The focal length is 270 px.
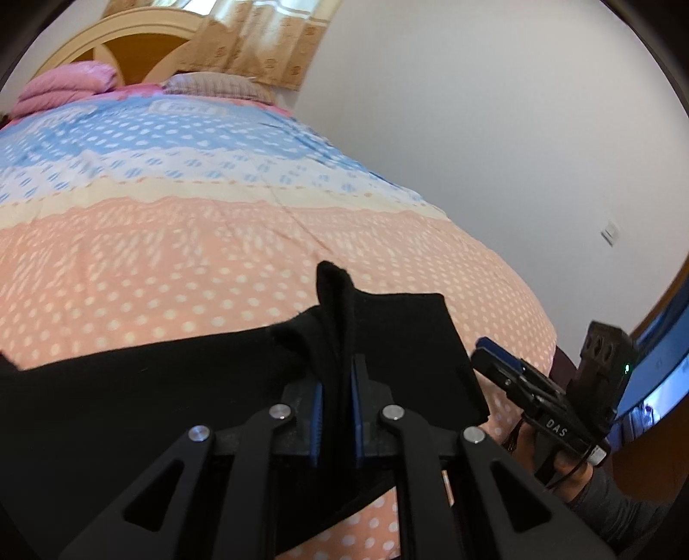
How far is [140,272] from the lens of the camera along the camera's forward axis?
0.632 ft

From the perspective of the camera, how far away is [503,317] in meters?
0.350

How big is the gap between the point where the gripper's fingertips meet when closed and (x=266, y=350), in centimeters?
5.3

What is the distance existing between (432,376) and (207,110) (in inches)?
41.02

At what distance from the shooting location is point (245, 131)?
625mm

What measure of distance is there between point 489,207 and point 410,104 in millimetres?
805

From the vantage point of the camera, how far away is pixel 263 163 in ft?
1.587

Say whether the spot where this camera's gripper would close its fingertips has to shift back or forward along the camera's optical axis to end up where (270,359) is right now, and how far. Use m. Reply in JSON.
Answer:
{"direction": "forward", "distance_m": 0.026}

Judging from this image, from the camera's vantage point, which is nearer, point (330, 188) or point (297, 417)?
point (297, 417)

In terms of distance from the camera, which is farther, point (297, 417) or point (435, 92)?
point (435, 92)

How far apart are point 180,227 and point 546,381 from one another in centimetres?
43.1

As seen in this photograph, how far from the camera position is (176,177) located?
1.082 feet

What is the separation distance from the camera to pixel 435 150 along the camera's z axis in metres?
1.234

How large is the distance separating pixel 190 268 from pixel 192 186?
7.46 inches

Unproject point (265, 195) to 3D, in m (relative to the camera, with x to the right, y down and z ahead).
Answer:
(-0.113, -0.159, 0.393)

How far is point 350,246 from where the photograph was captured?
1.193 feet

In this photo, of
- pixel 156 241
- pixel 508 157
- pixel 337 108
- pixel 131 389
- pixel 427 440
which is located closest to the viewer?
pixel 427 440

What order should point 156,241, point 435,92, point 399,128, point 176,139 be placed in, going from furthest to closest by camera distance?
point 399,128 → point 435,92 → point 176,139 → point 156,241

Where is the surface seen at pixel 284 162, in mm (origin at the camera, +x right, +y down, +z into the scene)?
(-116, -296, 534)

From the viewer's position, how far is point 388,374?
0.188m

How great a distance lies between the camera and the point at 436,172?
1.269m

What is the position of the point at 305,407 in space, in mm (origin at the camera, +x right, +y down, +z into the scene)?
(-10, 38, 82)

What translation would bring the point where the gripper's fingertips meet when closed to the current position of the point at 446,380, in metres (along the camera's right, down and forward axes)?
(0.095, 0.039, 0.073)

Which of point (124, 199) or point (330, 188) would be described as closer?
point (124, 199)

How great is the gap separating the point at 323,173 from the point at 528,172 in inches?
40.75

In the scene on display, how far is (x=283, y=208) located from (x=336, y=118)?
1807 mm

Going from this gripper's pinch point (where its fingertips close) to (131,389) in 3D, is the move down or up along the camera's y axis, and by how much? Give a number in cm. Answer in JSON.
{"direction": "down", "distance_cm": 2.2}
